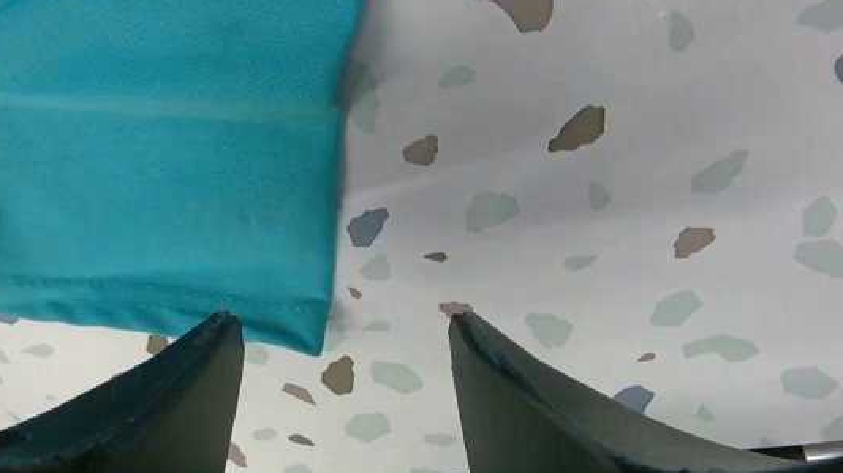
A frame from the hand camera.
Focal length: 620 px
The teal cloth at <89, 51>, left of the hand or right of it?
Left.
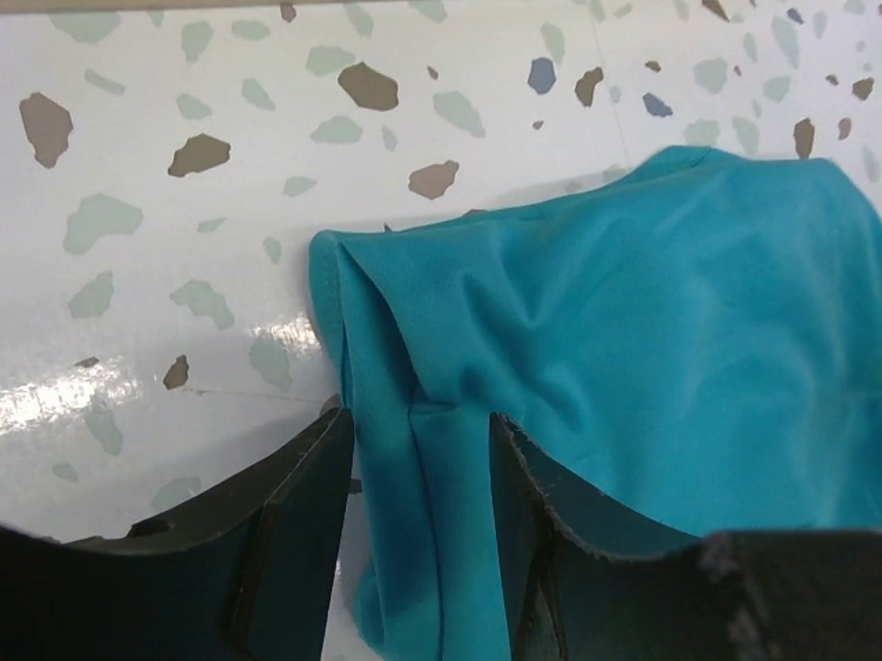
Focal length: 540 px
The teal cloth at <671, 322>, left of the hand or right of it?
Right.
